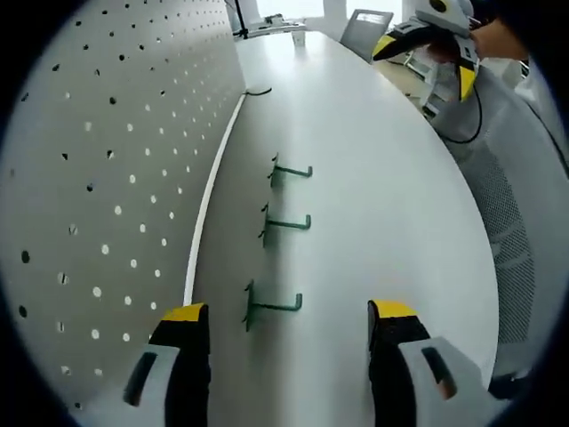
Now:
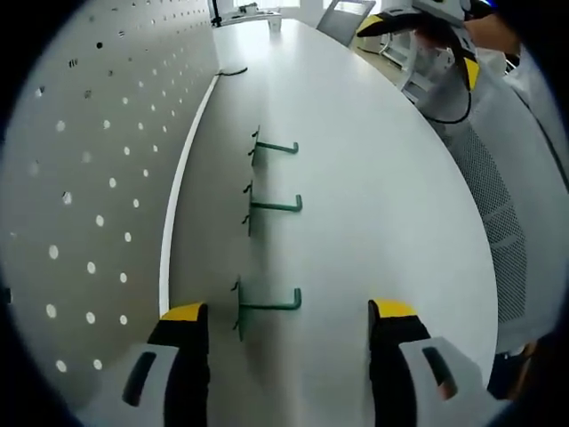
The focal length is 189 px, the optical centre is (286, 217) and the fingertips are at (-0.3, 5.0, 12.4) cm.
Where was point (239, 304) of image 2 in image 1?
[249, 303]
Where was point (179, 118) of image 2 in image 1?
[208, 141]
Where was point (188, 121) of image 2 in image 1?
[215, 143]
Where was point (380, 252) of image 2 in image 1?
[380, 266]
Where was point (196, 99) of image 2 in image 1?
[222, 120]
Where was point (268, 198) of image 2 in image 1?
[282, 217]
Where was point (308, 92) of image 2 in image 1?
[327, 115]
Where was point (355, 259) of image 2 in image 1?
[355, 271]
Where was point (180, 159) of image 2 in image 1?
[208, 179]
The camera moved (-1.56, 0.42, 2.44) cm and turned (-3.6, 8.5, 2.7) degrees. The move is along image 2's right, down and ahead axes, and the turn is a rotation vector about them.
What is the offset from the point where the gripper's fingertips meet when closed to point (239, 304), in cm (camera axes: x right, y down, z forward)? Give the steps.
Same point in image 1: (249, 303)
Lens distortion: too large to triangulate
Estimated depth ≈ 11.9 cm
Right of the camera ≈ -3.3 cm
Down from the camera ≈ 6.1 cm
From the fingertips = (right, down, depth) − fingertips = (-3.3, 6.1, 11.9) − (-0.3, 5.0, 12.4) = (-3.0, 1.1, -0.5) cm
Between the fingers? maybe
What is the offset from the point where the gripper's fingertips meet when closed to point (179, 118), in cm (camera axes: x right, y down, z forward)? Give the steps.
Same point in image 1: (208, 141)
Lens distortion: too large to triangulate
Estimated depth ≈ 15.4 cm
Right of the camera ≈ -11.3 cm
Down from the camera ≈ -10.3 cm
From the fingertips = (right, down, depth) − fingertips = (-11.3, -10.3, 15.4) − (-0.3, 5.0, 12.4) = (-11.0, -15.3, 3.0) cm
Between the fingers? no
